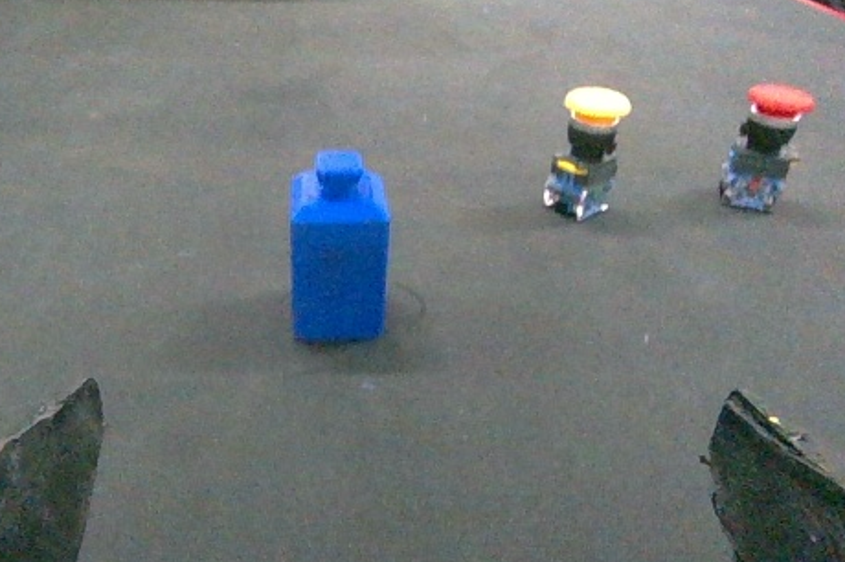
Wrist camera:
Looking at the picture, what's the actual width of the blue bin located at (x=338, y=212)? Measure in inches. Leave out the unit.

1.8

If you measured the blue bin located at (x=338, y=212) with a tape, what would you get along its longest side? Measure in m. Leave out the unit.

0.096

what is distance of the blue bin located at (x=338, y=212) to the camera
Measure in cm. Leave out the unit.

35.0

